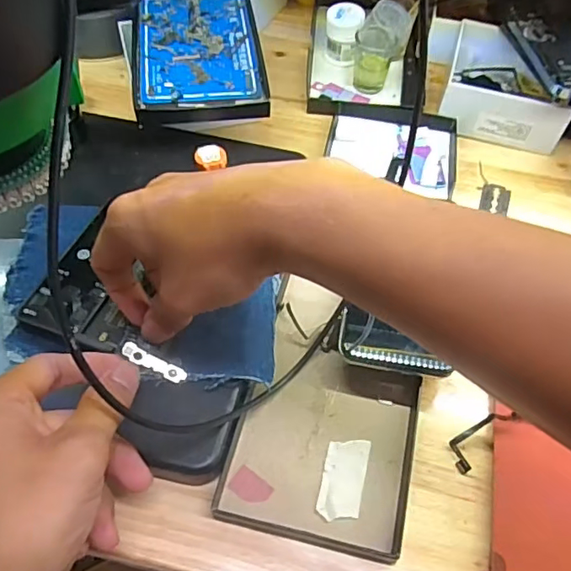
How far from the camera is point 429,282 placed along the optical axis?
0.609 ft

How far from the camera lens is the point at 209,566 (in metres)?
0.27

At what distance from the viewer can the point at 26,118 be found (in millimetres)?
202

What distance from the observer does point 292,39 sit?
1.761 feet

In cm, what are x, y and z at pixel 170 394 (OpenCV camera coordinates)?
(-6.4, 6.1, 30.1)

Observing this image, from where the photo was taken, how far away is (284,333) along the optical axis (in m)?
0.35

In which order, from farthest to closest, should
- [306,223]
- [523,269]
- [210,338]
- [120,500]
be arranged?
[210,338] > [120,500] > [306,223] > [523,269]

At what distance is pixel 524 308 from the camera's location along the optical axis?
17.3 cm

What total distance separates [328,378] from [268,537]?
0.10 m

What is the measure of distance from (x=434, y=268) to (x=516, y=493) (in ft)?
0.56

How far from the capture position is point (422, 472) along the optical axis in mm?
304

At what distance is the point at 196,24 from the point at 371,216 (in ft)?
1.08

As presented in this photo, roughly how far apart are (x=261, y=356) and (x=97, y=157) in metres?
0.21

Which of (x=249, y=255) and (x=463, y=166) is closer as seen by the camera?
(x=249, y=255)

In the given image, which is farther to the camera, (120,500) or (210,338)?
(210,338)

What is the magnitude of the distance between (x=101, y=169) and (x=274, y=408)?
0.22 m

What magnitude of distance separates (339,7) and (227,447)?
399mm

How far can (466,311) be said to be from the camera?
0.18 metres

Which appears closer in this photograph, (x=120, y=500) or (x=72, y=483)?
(x=72, y=483)

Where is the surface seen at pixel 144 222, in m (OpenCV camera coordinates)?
(-0.064, -0.028, 0.247)

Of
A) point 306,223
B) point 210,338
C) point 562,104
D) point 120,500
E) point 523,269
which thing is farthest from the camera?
point 562,104

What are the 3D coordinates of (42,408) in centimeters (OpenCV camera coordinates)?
(-11.6, 5.9, 25.8)

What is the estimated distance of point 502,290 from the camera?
6.94 inches
